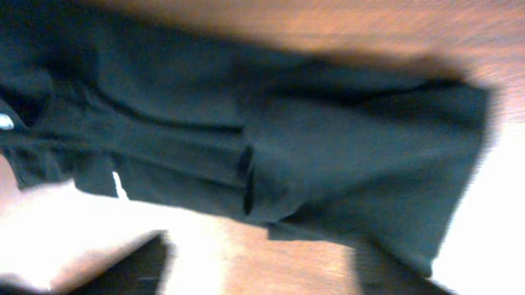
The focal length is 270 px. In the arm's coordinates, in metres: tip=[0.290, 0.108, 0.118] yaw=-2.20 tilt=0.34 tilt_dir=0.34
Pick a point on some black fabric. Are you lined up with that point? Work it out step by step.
Black fabric: pixel (281, 140)
Where the gripper would land: (300, 164)
Offset right in the picture ≈ -0.013 m
Offset up in the picture ≈ 0.016 m
Picture right, in the arm's axes = (cos(yaw), sin(yaw)) = (cos(-2.20), sin(-2.20)) = (-0.589, -0.808)
Picture up, in the arm's axes = (-sin(yaw), cos(yaw)) = (0.808, -0.589)
Move = offset right × picture right + offset up × picture up = -0.013 × (-0.589, -0.808) + 0.016 × (0.808, -0.589) = (0.021, 0.001) m
New position = tip + move = (0.290, 0.108) + (0.021, 0.001) = (0.311, 0.109) m
Distance to move = √(0.021² + 0.001²) = 0.021 m
Lined up (within 0.02 m)? 0.021 ≥ 0.02, so no
